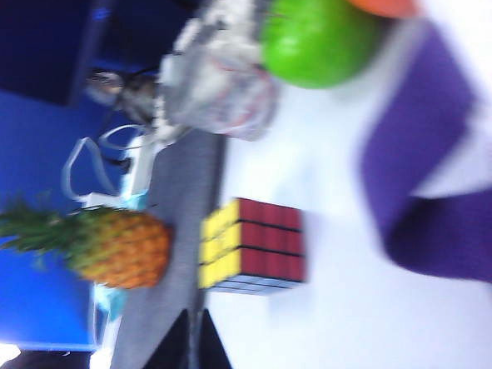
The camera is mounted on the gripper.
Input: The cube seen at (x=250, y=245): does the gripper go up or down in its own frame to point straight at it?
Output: down
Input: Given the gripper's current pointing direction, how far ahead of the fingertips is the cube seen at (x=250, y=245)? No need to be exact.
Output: 5 in
